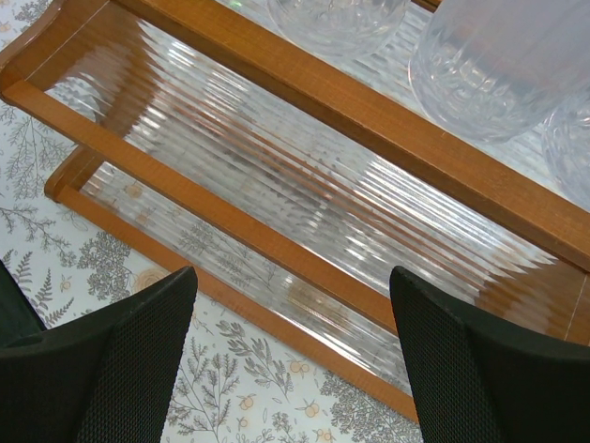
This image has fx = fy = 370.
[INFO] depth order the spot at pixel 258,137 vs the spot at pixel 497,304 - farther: the spot at pixel 258,137
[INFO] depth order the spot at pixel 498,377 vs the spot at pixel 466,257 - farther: the spot at pixel 466,257
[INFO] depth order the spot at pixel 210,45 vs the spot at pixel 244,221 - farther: the spot at pixel 244,221
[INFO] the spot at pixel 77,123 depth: 11.1 inches
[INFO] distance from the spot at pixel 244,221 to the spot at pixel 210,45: 5.4 inches
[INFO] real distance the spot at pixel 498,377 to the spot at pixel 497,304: 15.1 inches
